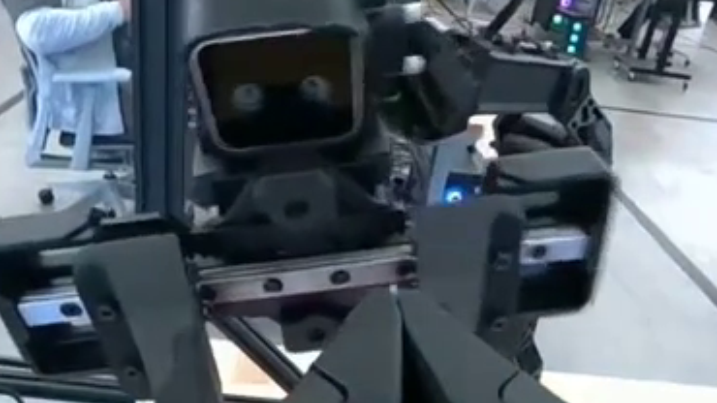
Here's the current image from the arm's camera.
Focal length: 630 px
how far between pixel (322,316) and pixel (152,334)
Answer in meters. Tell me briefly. Approximately 0.055 m.
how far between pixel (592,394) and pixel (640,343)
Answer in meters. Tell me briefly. Approximately 1.786 m.
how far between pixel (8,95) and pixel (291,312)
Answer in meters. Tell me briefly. Approximately 4.168 m.
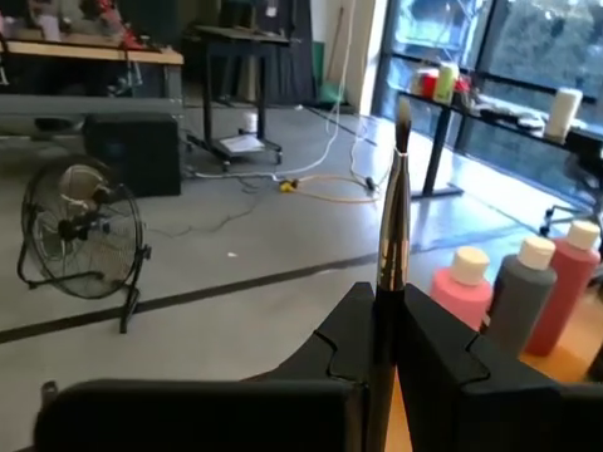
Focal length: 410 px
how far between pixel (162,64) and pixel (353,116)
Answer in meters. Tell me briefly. Approximately 3.045 m.
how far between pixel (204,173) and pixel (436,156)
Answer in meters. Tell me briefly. Approximately 1.730 m.
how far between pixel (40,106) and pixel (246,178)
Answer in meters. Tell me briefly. Approximately 1.290 m.
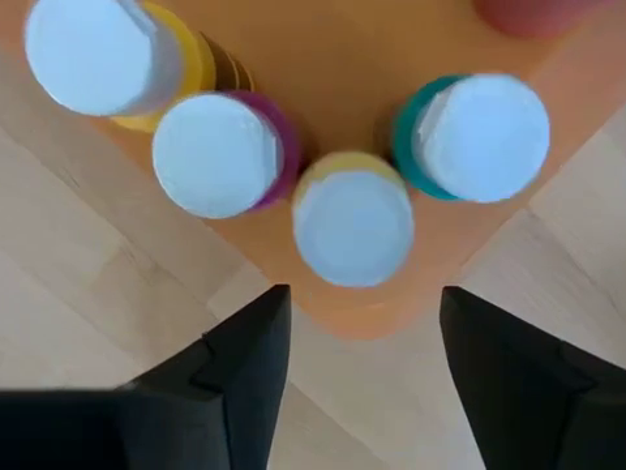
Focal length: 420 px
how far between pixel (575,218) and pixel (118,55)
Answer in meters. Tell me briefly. Approximately 0.194 m.
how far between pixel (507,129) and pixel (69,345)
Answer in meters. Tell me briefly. Approximately 0.225 m.
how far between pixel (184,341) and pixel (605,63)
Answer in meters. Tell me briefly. Approximately 0.229 m.
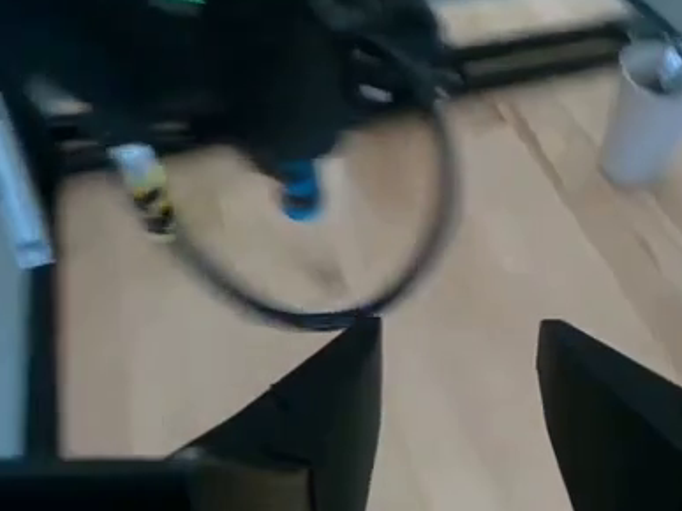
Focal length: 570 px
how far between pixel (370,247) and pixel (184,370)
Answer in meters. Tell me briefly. Approximately 0.192 m.
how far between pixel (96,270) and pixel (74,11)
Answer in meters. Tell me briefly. Approximately 0.402 m.
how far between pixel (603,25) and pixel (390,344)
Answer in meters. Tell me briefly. Approximately 0.537 m.
